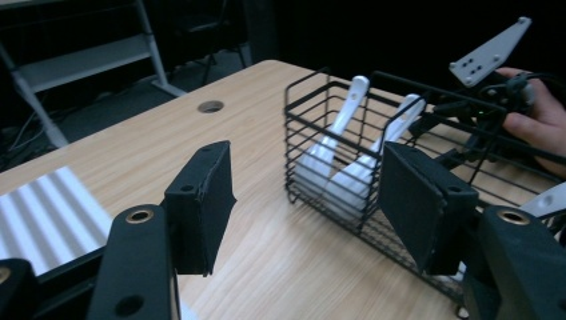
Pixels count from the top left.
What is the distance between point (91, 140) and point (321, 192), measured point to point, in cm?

Around 40.1 centimetres.

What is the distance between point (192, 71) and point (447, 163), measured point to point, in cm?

Around 224.7 centimetres.

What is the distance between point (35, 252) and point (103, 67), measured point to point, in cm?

Around 178.9 centimetres.

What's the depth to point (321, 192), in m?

Around 0.281 metres.

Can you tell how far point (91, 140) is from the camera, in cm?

Around 46.9 centimetres.

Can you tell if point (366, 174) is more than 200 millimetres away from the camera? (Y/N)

Y.

